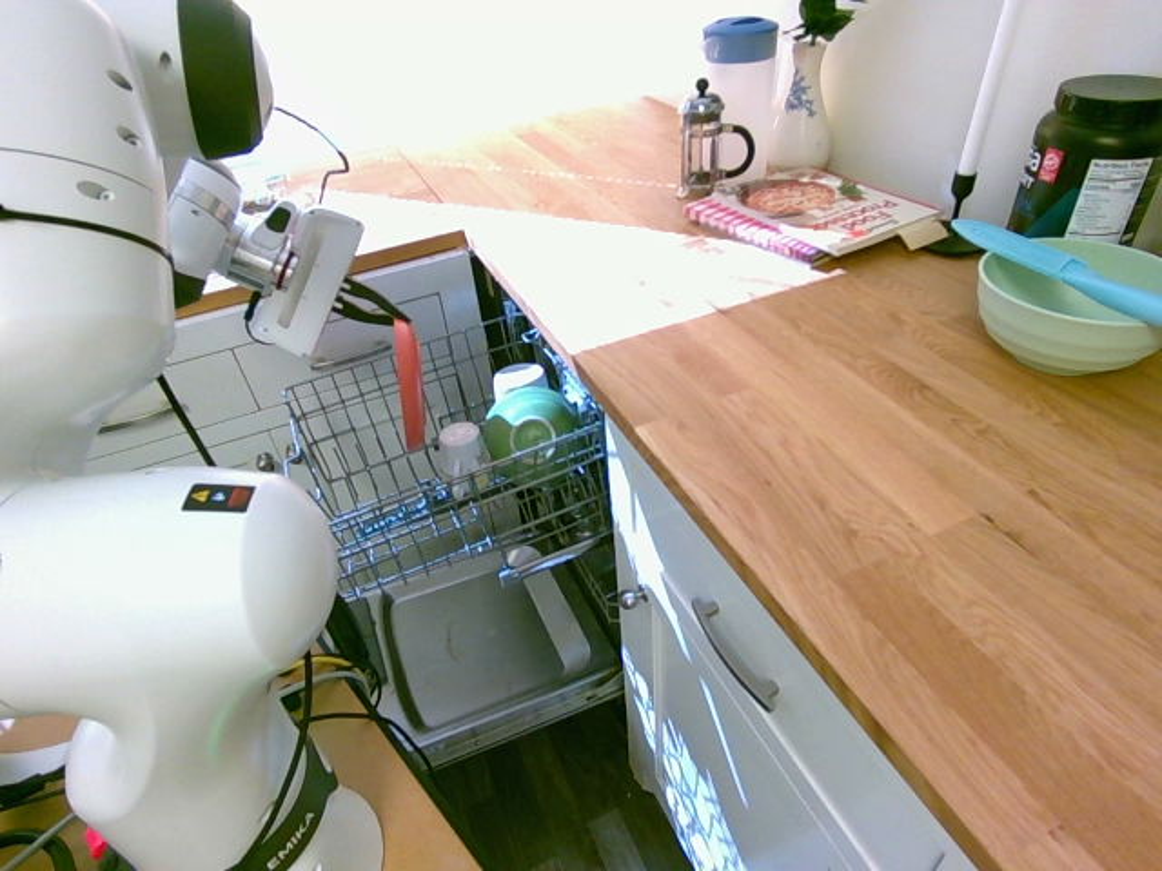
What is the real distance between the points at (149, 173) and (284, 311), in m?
0.321
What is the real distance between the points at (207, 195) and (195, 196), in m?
0.013
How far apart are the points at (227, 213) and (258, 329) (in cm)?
17.2
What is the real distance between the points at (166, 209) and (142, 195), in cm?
14.8
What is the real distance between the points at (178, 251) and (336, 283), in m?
0.199
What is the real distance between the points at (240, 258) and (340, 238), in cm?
12.1
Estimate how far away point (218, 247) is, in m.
0.797
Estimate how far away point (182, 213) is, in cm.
75.7
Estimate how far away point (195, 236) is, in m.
0.766
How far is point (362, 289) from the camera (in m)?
0.937
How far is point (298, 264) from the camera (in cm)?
90.4
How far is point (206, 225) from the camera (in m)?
0.773
